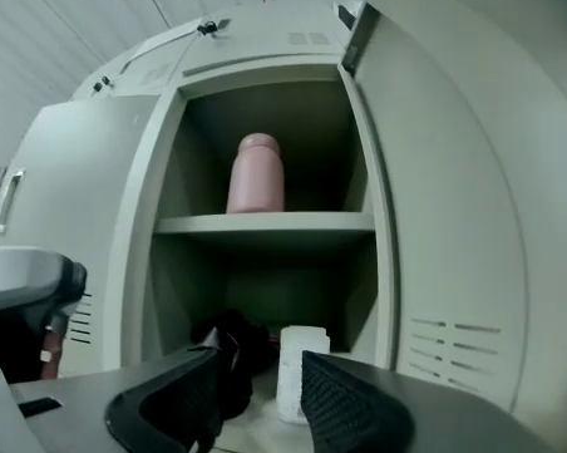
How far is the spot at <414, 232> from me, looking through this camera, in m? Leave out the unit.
0.134

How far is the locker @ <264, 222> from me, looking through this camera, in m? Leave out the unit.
0.218

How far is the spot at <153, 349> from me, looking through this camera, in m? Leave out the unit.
0.199

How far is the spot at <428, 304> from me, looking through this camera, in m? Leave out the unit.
0.109

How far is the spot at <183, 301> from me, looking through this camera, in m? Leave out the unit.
0.295

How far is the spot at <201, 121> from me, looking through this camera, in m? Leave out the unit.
0.323

